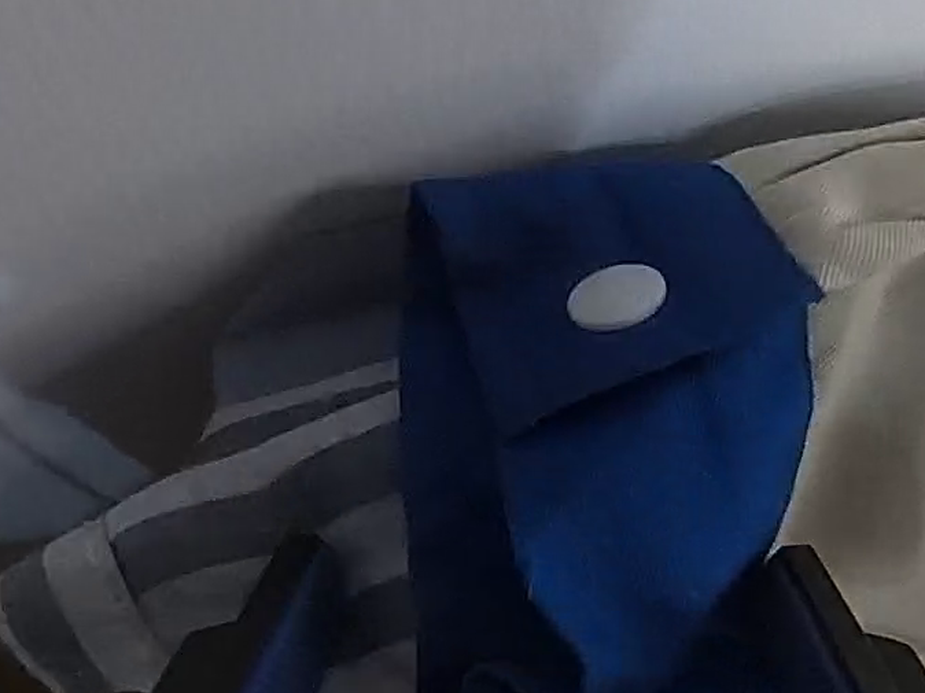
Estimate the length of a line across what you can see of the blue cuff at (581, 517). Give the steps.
Actual span ≈ 4.9 cm
Opposite edges: (407, 509), (777, 527)
Apparent span = √((777 − 407)² + (527 − 509)²) = 370 px
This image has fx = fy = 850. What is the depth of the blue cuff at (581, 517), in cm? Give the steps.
Distance = focal length × actual span ÷ apparent span = 850 × 4.9 ÷ 370 = 11.3 cm
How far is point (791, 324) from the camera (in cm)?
11.3
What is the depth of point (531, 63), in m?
0.134
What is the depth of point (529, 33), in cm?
13.0
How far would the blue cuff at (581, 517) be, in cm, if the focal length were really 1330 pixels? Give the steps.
Distance = focal length × actual span ÷ apparent span = 1330 × 4.9 ÷ 370 = 17.6 cm
